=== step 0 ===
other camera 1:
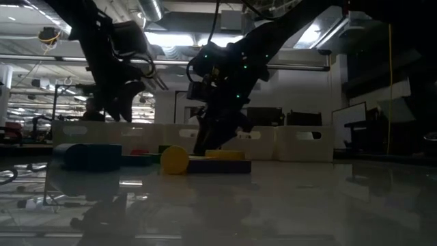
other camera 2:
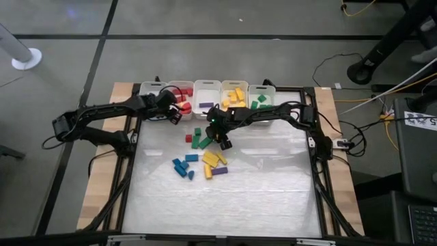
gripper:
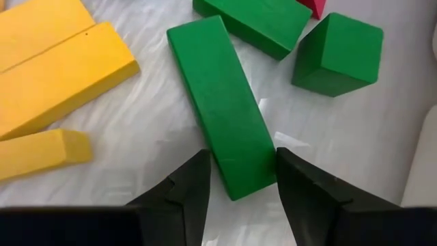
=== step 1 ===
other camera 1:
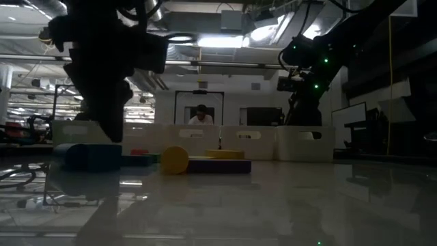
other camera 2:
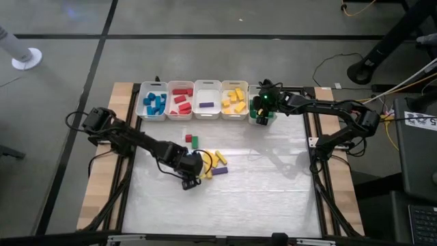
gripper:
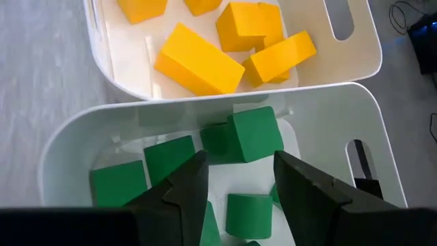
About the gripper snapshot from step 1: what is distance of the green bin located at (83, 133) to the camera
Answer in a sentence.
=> Seen from the camera, the green bin located at (83, 133) lies at a depth of 10.0 cm.
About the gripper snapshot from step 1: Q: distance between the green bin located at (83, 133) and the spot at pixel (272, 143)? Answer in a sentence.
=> The estimated distance from the spot at pixel (272, 143) to the green bin located at (83, 133) is 9.7 cm.
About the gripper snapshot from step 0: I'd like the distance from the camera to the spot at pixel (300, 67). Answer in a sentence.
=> The camera sees the spot at pixel (300, 67) at a depth of 11.8 cm.
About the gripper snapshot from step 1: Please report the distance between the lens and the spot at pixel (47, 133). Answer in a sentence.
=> The depth of the spot at pixel (47, 133) is 14.4 cm.
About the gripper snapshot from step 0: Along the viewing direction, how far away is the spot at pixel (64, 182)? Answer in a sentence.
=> Judging by eye, the spot at pixel (64, 182) is 10.3 cm from the camera.
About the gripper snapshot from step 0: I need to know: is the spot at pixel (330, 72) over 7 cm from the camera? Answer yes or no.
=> Yes
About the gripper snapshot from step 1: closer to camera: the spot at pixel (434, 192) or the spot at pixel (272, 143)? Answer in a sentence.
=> Out of the spot at pixel (434, 192) and the spot at pixel (272, 143), closest to the camera is the spot at pixel (272, 143).
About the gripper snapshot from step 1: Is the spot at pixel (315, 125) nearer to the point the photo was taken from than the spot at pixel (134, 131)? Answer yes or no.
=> No
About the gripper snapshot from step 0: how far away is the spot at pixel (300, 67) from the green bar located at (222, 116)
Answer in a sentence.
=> The direct distance between the green bar located at (222, 116) and the spot at pixel (300, 67) works out to 5.1 cm.
